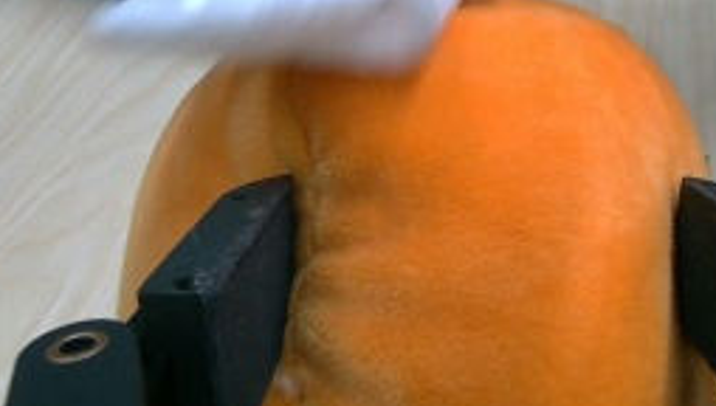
Is the surface at (714, 111) nearer the camera than the surface at (331, 184), or is it the reverse? Answer in a sentence.
Answer: The surface at (331, 184) is the nearer one.
Report the depth value at the surface at (390, 66). Tell me briefly.
Answer: About 9.4cm.
Next, the distance between the surface at (714, 111) and the surface at (390, 66). Tell me briefly.
Answer: Estimated: 19.6cm.
Guess how far the surface at (497, 94) is from the lens. Tell me briefly.
Answer: Roughly 8.3cm.
How far does the surface at (435, 221) lie from the point of view of this shot? Tell me briefly.
Answer: Roughly 8.0cm.
Report the depth value at the surface at (303, 18). Tell me briefly.
Answer: About 7.9cm from the camera.
Checking: how far is the surface at (331, 184) from the surface at (435, 221)? Tell me briefly.
Answer: Around 1.6cm, point to point.
Looking at this photo, what's the depth of the surface at (658, 283)? Tell me briefly.
Answer: Close to 8.2cm.
